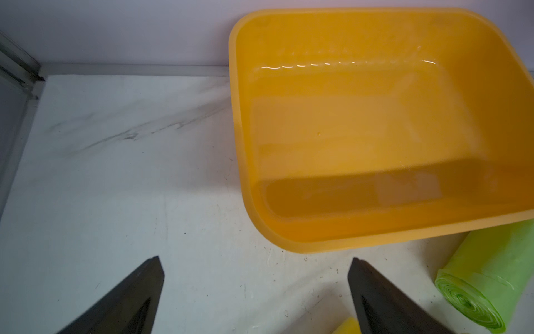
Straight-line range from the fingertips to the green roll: 22.6 centimeters.
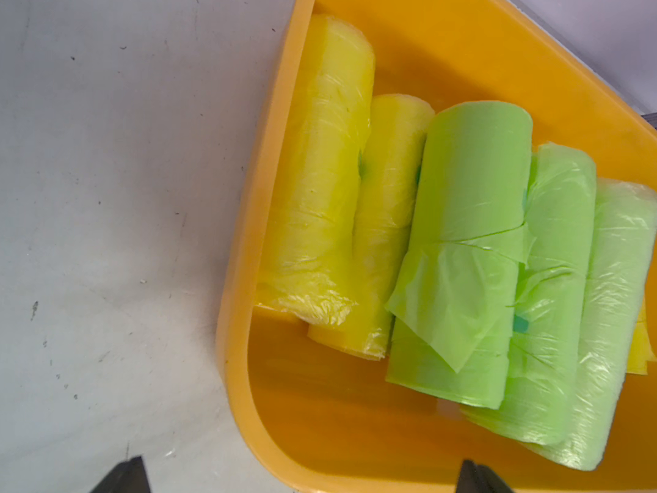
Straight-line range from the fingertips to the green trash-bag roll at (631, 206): 21.6 centimeters.
